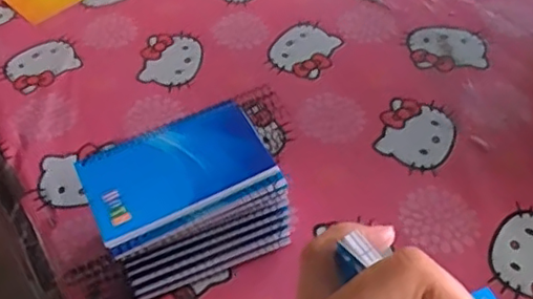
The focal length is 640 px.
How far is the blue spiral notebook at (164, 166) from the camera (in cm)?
47.1
